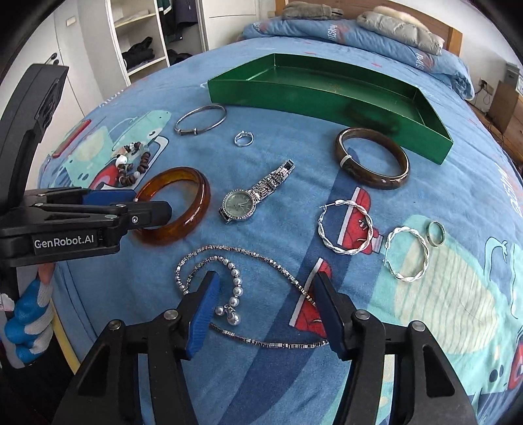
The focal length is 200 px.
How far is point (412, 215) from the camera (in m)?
0.127
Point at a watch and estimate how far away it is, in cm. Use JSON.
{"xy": [238, 205], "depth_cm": 14.0}
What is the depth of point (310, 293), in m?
0.109
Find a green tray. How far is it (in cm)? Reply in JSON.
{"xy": [311, 89], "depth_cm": 17.0}
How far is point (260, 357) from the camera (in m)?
0.092
